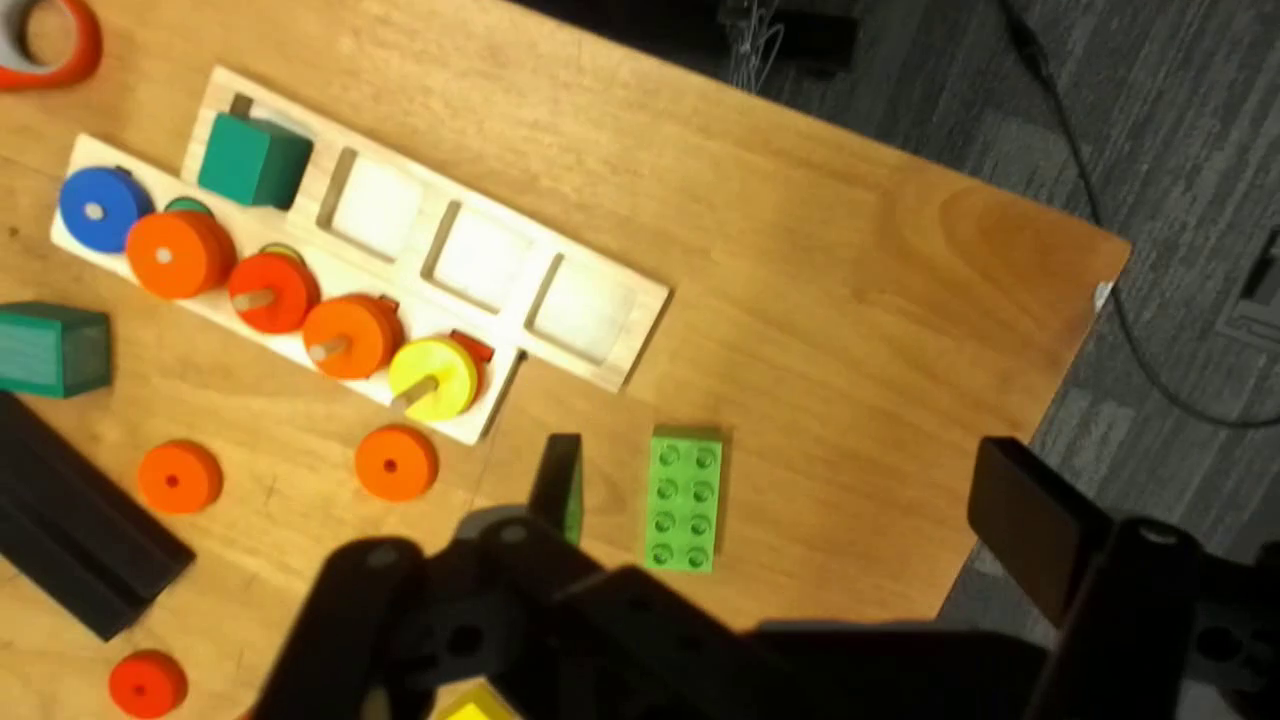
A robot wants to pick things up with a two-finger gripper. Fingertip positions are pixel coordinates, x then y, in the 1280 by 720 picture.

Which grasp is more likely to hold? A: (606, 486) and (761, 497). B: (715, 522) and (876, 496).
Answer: A

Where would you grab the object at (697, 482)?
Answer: [[626, 491], [739, 500]]

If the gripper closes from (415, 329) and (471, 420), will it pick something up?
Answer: Yes

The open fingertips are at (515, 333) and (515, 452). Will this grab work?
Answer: No

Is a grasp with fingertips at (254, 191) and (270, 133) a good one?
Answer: No

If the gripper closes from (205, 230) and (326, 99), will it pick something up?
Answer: No

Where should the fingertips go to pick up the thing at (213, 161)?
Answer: [[247, 230], [277, 92]]

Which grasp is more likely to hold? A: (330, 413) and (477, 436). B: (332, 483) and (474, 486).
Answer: B

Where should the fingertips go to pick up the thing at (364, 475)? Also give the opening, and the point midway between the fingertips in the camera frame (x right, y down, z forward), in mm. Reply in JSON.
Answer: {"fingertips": [[359, 414], [442, 504]], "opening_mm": 59, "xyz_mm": [-117, 46, 355]}

